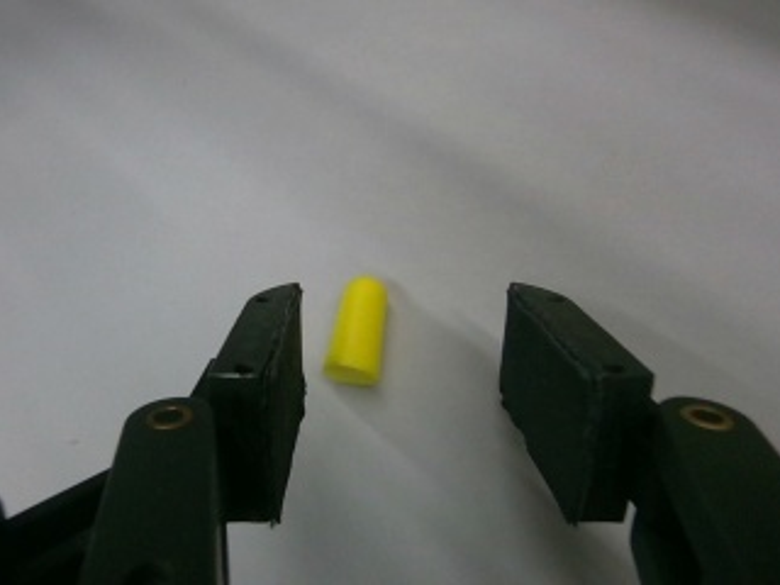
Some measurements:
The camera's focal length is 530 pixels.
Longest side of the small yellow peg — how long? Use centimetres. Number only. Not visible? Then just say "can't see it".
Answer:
2.5
